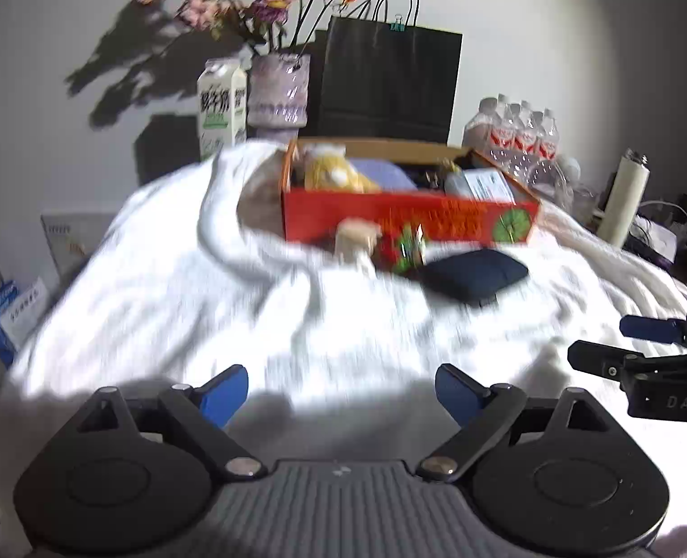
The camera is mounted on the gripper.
Is the spot at 563,359 at a shallower depth than the spot at 629,282? Reply YES or NO.
YES
Is the spot at 403,435 at a shallower depth than the spot at 109,300? Reply YES or NO.
YES
Is the spot at 286,292 at a shallower depth than the spot at 73,248? Reply YES or NO.
YES
i need the depth for the spot at 124,296
around 0.277 m
How far are the spot at 124,296 and the spot at 403,435 from each other?
around 0.277 m
